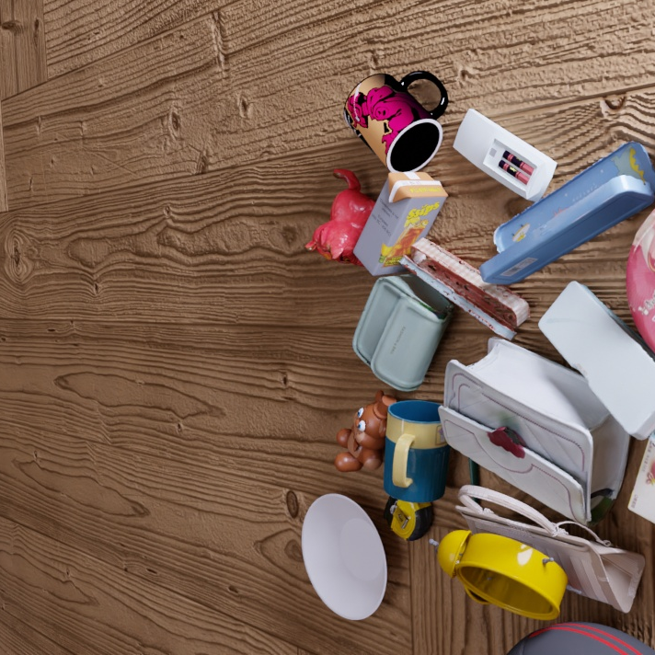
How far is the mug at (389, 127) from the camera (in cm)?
103.1
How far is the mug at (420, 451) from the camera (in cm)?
103.2
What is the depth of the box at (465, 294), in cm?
100.1
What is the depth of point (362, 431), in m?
1.074
